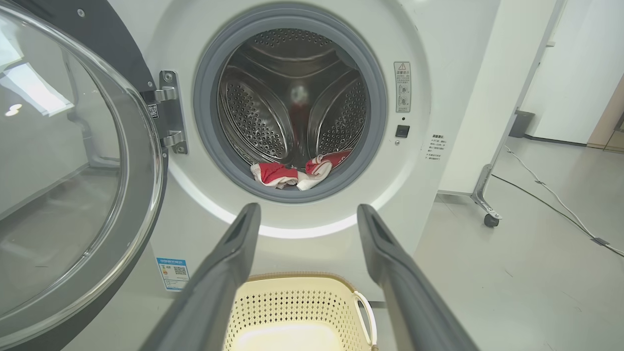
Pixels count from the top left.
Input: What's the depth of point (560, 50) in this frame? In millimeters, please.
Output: It's 2415 millimeters away.
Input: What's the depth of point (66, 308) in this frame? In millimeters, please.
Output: It's 193 millimeters away.
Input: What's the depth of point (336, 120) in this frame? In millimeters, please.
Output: It's 800 millimeters away.
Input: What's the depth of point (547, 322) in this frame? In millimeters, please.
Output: It's 629 millimeters away.
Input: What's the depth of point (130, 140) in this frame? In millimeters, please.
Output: It's 288 millimeters away.
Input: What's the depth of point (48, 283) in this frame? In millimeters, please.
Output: It's 236 millimeters away.
